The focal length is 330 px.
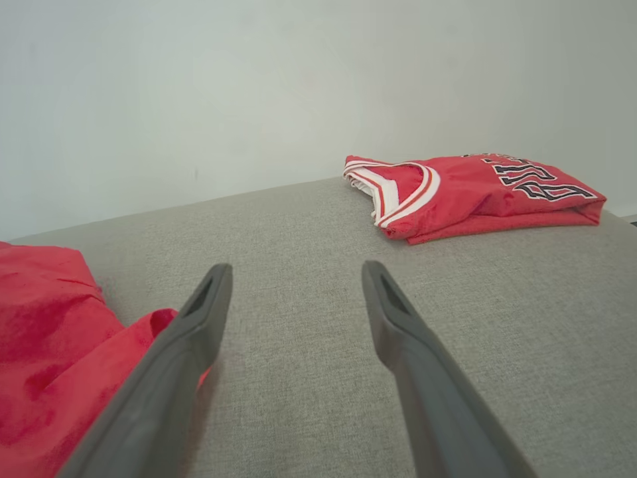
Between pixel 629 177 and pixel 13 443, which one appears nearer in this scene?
pixel 13 443

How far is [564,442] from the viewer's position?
0.484ft

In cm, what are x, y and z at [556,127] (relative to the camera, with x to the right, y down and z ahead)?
(46.6, -21.7, 65.4)

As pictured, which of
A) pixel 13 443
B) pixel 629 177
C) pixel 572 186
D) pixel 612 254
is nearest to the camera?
pixel 13 443

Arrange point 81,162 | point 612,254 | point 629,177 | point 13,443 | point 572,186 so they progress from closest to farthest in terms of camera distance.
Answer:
point 13,443 < point 612,254 < point 572,186 < point 81,162 < point 629,177

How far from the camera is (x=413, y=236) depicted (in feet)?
0.943

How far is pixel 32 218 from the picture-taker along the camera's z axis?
2.024ft

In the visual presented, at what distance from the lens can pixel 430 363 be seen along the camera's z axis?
70 millimetres

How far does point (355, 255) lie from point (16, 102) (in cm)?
64.2

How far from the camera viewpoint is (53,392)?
18.5 centimetres

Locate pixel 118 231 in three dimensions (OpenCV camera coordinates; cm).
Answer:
(-24.3, -1.0, 38.8)

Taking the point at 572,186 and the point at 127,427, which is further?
the point at 572,186

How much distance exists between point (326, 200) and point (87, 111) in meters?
0.465

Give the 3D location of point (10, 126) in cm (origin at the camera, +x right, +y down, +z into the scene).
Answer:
(-53.3, -19.6, 54.5)

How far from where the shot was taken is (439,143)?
645 millimetres

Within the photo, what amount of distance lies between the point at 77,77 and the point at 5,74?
11.7cm

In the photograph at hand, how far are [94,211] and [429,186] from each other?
24.64 inches

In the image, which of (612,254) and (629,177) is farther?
(629,177)

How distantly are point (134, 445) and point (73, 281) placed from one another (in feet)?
0.818

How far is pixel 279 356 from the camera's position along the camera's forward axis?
204mm

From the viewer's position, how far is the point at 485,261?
26.3cm

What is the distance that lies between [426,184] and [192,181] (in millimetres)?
465

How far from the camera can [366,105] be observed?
60.1 centimetres
